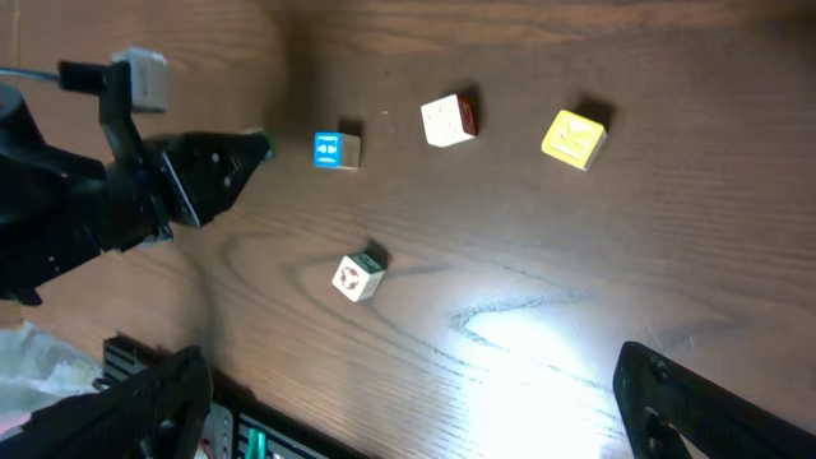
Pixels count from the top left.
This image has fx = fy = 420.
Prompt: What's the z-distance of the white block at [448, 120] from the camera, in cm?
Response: Around 31.0 cm

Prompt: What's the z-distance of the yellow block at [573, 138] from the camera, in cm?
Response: Around 26.7 cm

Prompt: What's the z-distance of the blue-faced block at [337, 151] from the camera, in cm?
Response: Around 36.1 cm

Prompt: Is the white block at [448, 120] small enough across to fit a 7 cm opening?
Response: Yes

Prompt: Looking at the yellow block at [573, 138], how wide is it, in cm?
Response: Around 3.4 cm

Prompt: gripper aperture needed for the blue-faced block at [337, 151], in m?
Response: Around 0.044 m

